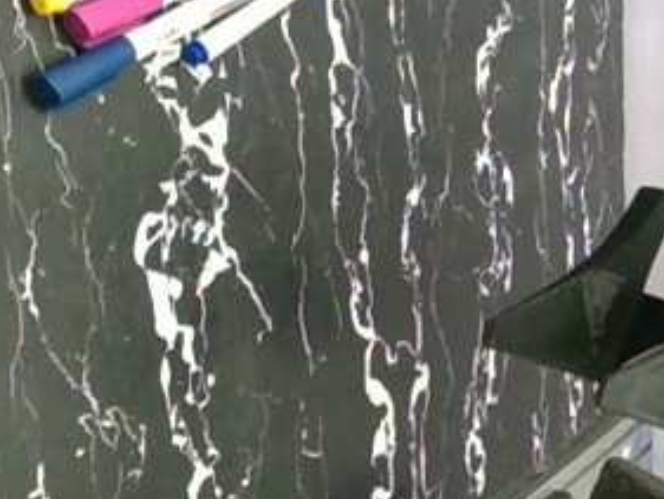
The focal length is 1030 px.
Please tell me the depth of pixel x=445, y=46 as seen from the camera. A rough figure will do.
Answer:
22 in.
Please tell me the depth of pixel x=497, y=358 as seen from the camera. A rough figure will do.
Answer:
25 in.
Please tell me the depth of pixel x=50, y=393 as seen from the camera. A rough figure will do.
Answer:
13 in.
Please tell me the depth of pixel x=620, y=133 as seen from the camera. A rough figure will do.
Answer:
32 in.
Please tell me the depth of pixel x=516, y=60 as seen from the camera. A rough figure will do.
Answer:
25 in.
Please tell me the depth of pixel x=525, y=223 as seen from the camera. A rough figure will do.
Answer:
26 in.
